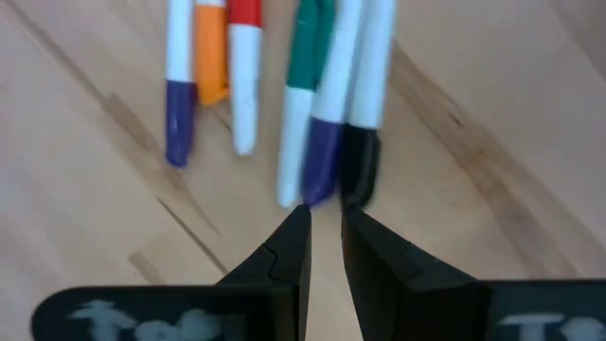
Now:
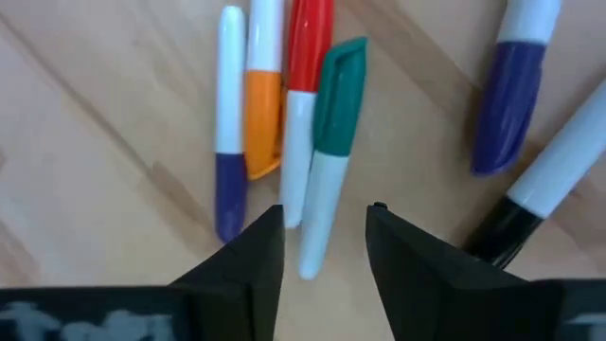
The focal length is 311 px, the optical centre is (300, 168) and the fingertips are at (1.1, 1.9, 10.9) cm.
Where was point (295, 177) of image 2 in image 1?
[245, 107]
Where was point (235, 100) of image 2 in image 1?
[185, 32]
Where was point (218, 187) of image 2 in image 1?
[167, 113]
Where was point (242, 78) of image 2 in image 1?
[192, 10]
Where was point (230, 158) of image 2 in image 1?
[180, 86]
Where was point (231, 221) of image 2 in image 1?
[179, 146]
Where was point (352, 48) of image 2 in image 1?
out of view
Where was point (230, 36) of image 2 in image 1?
out of view
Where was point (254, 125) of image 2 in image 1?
[204, 56]
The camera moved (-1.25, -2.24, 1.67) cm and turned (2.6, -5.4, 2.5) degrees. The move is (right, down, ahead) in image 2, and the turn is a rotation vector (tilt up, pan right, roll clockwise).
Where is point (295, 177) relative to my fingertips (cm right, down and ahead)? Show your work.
In image 1: (245, 107)
Lens distortion: small
Corrected for the turn = (245, 107) rotated by (-2.6, 5.4, -2.5) degrees = (273, 124)
Parallax in y = 124 - 177 = -53 px
Pixels from centre = 124 - 168 = -44 px
Depth = (focal length × move down - pixels from centre × move ahead) / parallax = (311 × (-2.24) - (-44) × 1.67) / (-53) = (-696.64 - (-73.48)) / (-53) = -623.16 / (-53) = 11.8 cm
Right of the camera = (x - centre x) × depth / focal length = (295 - 300) × 11.8 / 311 = -0.2 cm
Down from the camera = (y - centre y) × depth / focal length = (177 - 168) × 11.8 / 311 = 0.3 cm
From the fingertips = (right, down, depth) - fingertips = (-0.2, 0.3, 11.8) - (1.1, 1.9, 10.9) = (-1.3, -1.6, 0.9) cm
Between the fingers? maybe
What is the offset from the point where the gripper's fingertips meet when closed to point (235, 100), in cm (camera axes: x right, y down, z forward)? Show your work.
In image 1: (185, 32)
Lens distortion: small
Corrected for the turn = (185, 32) rotated by (-2.6, 5.4, -2.5) degrees = (214, 57)
Parallax in y = 57 - 100 = -43 px
Pixels from centre = 57 - 168 = -111 px
Depth = (focal length × move down - pixels from centre × move ahead) / parallax = (311 × (-2.24) - (-111) × 1.67) / (-43) = (-696.64 - (-185.37)) / (-43) = -511.27 / (-43) = 11.9 cm
Right of the camera = (x - centre x) × depth / focal length = (235 - 300) × 11.9 / 311 = -2.5 cm
Down from the camera = (y - centre y) × depth / focal length = (100 - 168) × 11.9 / 311 = -2.6 cm
From the fingertips = (right, down, depth) - fingertips = (-2.5, -2.6, 11.9) - (1.1, 1.9, 10.9) = (-3.6, -4.5, 1.0) cm
Between the fingers? no
